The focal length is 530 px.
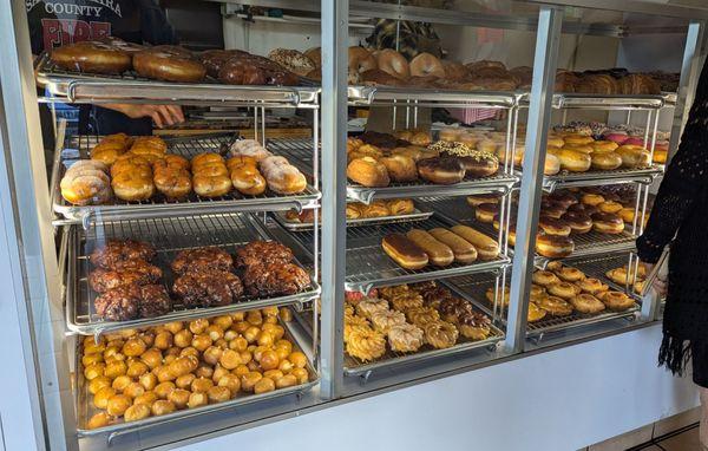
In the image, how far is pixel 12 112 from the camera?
4.40ft

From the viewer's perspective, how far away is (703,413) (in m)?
2.42

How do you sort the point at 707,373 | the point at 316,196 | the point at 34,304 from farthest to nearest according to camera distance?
the point at 707,373 > the point at 316,196 > the point at 34,304

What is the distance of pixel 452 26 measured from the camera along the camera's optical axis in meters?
2.58

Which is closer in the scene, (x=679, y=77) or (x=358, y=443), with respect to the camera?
(x=358, y=443)

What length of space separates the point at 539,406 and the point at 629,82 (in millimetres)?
1664

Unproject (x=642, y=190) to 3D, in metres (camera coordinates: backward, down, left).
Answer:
(-3.01, -0.20, -1.63)

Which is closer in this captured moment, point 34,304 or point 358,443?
point 34,304

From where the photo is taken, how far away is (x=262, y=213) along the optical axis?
257 centimetres

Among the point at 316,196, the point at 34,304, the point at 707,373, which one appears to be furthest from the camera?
the point at 707,373

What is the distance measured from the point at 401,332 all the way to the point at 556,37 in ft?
4.28

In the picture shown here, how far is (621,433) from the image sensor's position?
2.70m

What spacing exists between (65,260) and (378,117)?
1.47 metres

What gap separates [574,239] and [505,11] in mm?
1174

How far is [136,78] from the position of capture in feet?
5.37

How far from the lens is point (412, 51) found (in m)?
2.55

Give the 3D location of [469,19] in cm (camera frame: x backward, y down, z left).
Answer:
(-255, -99, -55)

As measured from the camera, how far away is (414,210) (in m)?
2.77

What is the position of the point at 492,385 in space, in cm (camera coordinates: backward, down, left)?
(-223, 67, -58)

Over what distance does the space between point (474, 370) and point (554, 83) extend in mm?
1184

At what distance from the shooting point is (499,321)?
8.07 ft

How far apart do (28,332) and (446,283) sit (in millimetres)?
1858

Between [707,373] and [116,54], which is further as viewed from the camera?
[707,373]
